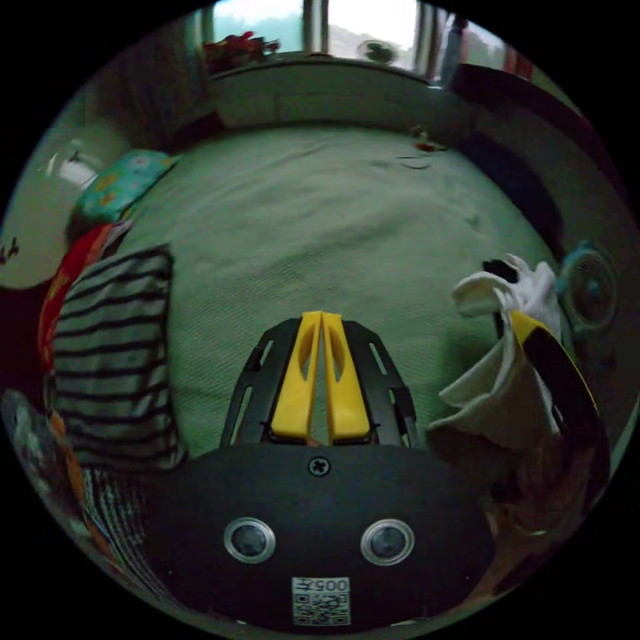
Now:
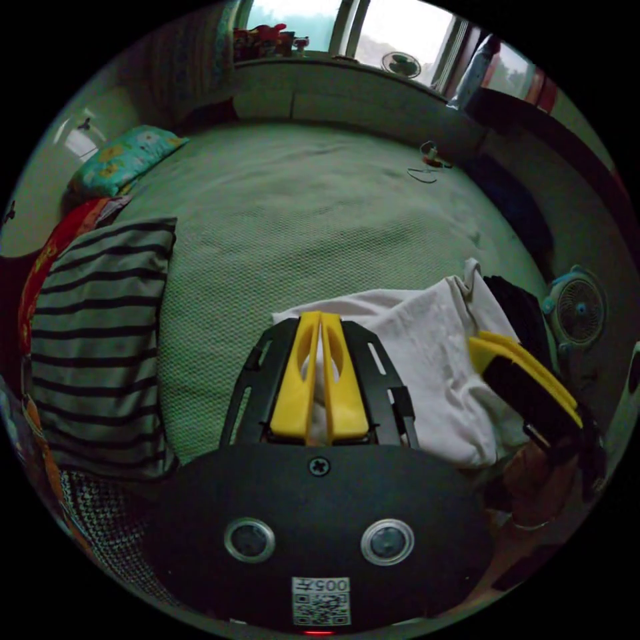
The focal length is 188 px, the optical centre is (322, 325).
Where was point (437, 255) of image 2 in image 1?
[430, 244]
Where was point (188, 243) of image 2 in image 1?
[185, 261]
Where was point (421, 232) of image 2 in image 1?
[413, 222]
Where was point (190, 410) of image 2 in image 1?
[198, 412]
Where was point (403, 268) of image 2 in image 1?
[393, 261]
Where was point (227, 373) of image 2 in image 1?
[228, 376]
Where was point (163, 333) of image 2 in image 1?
[170, 343]
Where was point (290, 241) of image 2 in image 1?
[279, 248]
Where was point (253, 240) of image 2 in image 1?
[245, 251]
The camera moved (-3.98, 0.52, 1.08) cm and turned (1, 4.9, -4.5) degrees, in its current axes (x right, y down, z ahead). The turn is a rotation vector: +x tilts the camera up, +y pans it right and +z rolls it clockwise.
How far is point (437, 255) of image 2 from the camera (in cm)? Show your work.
Match in image 1: (430, 244)
Lens distortion: too large to triangulate
Estimated depth ≈ 36.6 cm
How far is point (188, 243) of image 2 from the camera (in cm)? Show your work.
Match in image 1: (185, 261)
Lens distortion: too large to triangulate
Estimated depth ≈ 28.8 cm
